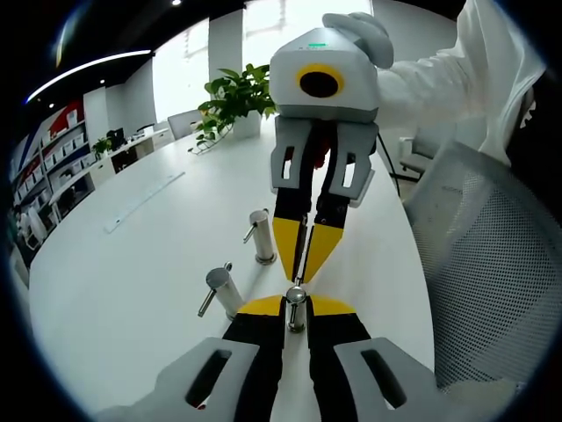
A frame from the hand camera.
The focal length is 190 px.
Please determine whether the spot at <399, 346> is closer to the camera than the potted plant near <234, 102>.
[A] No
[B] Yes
B
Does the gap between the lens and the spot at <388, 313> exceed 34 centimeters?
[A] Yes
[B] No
B
